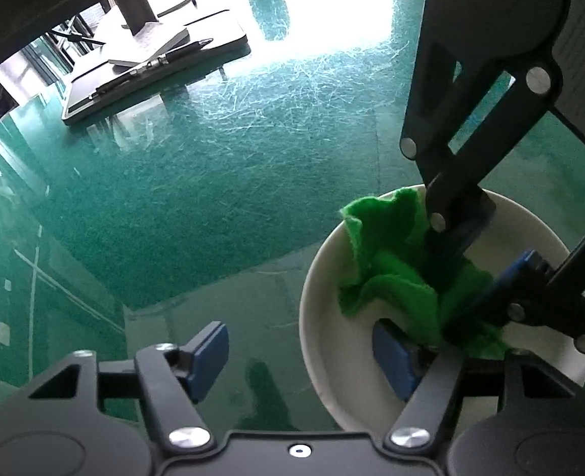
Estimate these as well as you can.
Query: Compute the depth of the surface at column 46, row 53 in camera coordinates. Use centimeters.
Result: Approx. 171.7 centimeters.
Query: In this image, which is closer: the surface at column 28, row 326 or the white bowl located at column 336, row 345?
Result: The white bowl located at column 336, row 345.
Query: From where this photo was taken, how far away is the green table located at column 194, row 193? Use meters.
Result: Approx. 0.261 meters.
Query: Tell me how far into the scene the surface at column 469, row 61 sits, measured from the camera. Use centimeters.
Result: Approx. 9.9 centimeters.
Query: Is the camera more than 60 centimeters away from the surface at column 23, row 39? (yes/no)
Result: No.
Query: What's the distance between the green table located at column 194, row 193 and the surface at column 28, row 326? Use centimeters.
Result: Approx. 16.5 centimeters.
